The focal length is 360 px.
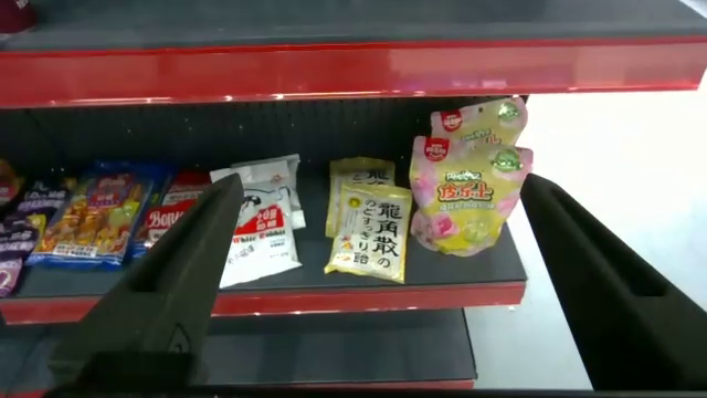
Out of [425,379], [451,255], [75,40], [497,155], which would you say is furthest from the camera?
[425,379]

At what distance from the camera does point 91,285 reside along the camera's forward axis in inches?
24.05

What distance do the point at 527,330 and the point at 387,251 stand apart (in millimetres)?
779

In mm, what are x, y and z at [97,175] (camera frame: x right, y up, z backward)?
(-513, 52, -727)

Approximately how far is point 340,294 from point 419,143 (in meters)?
0.277

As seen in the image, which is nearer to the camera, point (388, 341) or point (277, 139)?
point (277, 139)

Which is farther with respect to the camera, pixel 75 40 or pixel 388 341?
pixel 388 341

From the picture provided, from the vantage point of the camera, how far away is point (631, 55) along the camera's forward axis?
27.8cm

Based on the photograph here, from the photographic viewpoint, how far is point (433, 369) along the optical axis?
918 mm

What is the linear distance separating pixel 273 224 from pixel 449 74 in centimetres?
43.7

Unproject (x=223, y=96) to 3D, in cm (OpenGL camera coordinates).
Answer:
(-9.9, 8.0, -27.7)

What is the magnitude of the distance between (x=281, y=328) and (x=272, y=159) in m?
0.496

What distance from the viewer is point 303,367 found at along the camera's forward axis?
926 millimetres

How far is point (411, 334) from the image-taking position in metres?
0.971

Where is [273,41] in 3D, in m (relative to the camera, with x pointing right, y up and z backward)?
(-0.059, 0.118, -0.269)

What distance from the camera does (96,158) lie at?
76.2cm

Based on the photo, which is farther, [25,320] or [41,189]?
[41,189]

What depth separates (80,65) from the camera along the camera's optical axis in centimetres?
26.8

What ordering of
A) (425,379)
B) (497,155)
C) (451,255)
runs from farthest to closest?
(425,379) → (451,255) → (497,155)

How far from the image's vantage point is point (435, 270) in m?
0.625

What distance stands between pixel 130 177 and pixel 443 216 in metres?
0.607

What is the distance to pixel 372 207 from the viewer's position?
677 millimetres

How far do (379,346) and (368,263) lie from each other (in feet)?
1.451
